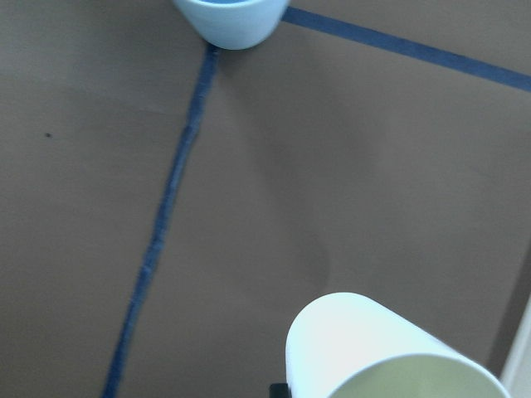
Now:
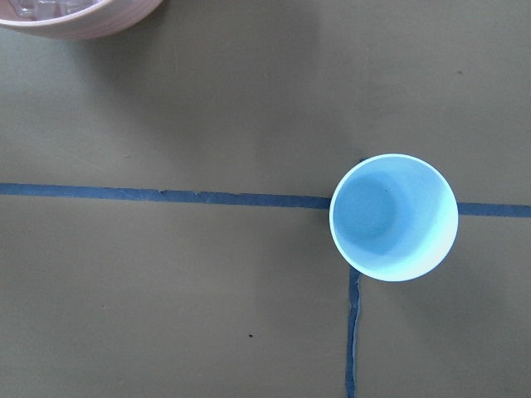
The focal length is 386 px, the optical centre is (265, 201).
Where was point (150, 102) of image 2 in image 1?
out of view
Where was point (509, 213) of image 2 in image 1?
[407, 51]
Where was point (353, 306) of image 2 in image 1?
[188, 124]
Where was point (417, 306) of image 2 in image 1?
[270, 142]
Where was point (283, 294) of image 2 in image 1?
[102, 90]
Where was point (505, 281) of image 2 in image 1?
[384, 134]
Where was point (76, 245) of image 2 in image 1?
out of view
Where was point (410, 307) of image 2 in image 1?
[260, 141]
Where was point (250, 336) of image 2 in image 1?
[48, 135]
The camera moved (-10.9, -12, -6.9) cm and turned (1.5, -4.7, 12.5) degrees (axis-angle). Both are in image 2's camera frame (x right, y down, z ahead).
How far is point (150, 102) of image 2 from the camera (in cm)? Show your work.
In image 1: out of view, so can't triangulate
Depth ≈ 32.3 cm
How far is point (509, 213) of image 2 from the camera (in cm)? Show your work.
In image 1: (407, 51)
Lens distortion: small
Corrected for the turn = (407, 51) rotated by (-1.5, 4.7, -12.5) degrees = (406, 27)
Disparity in y = 27 - 213 = -186 px
Pixels from centre = 27 - 201 = -174 px
Depth = (focal length * move down - pixels from centre * move ahead) / disparity = (386 * (-12) - (-174) * (-6.9)) / (-186) = (-4632 - 1200.6) / (-186) = -5832.6 / (-186) = 31.4 cm
